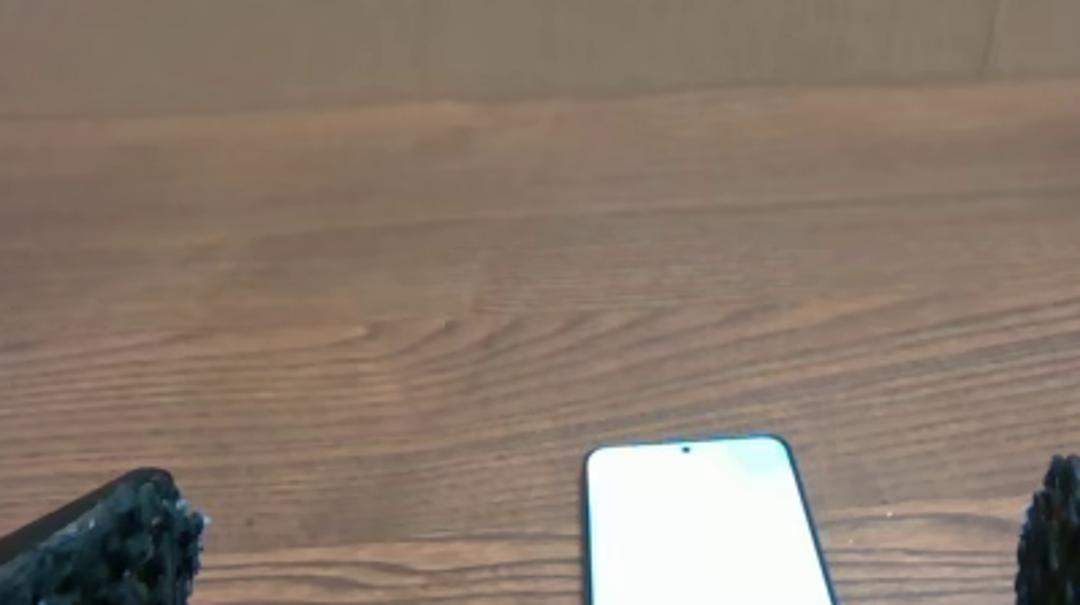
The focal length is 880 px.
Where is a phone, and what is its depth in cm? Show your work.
Pixel: (712, 598)
Edge pixels: (587, 571), (823, 564)
Apparent size = √((823 - 587)² + (571 - 564)²) = 236 px
True size ≈ 7.5 cm
Depth = focal length · true size / apparent size = 880 · 7.5 / 236 = 28.0 cm
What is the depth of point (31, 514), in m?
0.312
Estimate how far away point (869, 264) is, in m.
0.440
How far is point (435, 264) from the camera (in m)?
0.447
